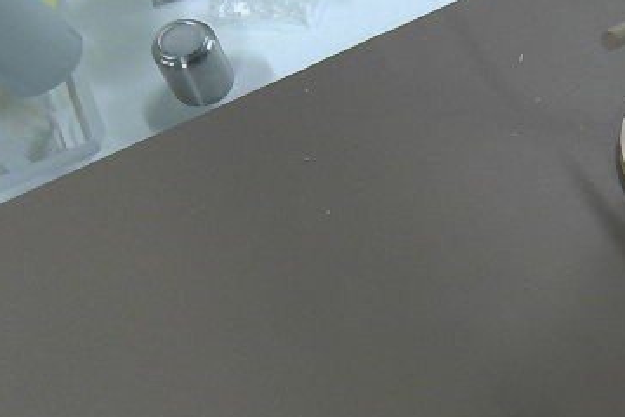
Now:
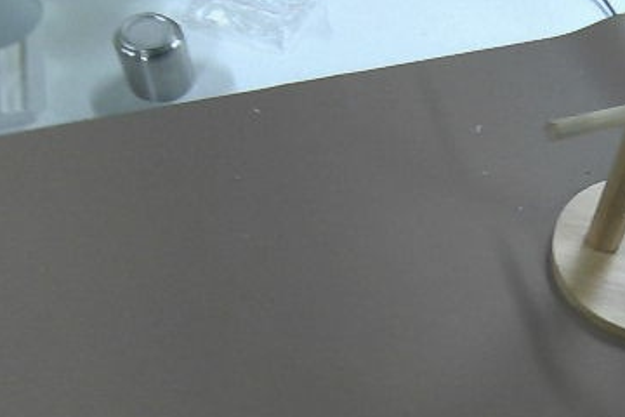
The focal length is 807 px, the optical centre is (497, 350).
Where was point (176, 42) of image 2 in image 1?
[210, 43]
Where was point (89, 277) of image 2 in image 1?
[196, 281]
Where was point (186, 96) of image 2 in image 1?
[231, 93]
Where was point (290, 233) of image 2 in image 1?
[368, 200]
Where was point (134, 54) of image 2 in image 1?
[174, 63]
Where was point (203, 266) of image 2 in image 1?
[296, 249]
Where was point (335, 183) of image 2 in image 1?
[398, 142]
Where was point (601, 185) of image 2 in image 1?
out of view
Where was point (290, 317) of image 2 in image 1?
[388, 278]
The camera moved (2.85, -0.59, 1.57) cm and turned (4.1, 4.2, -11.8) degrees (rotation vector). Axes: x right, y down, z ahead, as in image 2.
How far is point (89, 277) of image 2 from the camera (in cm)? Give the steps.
Same point in image 1: (196, 281)
Lens distortion: small
Corrected for the turn = (196, 281) rotated by (-4.1, -4.2, 11.8) degrees = (144, 270)
Shift in x = 144 − 89 = 55 px
Pixels from centre = 144 − 497 = -353 px
Depth = (focal length × move right − pixels from centre × move ahead) ÷ shift = (807 × 2.85 − (-353) × 1.57) ÷ 55 = (2299.95 − (-554.21)) ÷ 55 = 2854.16 ÷ 55 = 51.9 cm
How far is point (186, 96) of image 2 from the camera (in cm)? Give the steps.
Same point in image 1: (231, 93)
Lens distortion: small
Corrected for the turn = (231, 93) rotated by (-4.1, -4.2, 11.8) degrees = (224, 95)
Shift in x = 224 − 186 = 38 px
Pixels from centre = 224 − 497 = -273 px
Depth = (focal length × move right − pixels from centre × move ahead) ÷ shift = (807 × 2.85 − (-273) × 1.57) ÷ 38 = (2299.95 − (-428.61)) ÷ 38 = 2728.56 ÷ 38 = 71.8 cm
